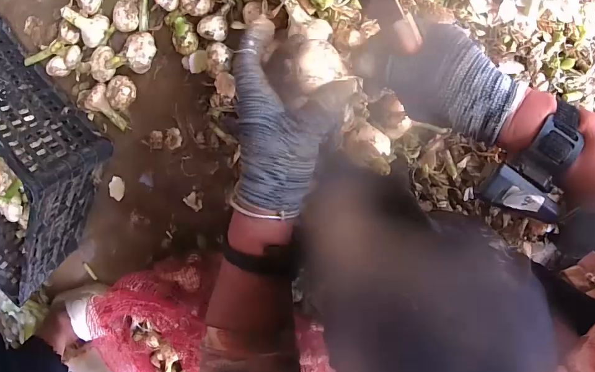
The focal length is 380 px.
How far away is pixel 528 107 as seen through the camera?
23.3 cm

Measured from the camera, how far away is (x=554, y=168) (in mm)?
234

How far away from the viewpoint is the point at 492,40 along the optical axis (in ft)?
1.49

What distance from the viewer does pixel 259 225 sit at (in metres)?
0.31

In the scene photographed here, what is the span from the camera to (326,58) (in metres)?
0.28

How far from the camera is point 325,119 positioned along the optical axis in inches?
11.32

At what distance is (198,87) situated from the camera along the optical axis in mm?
565
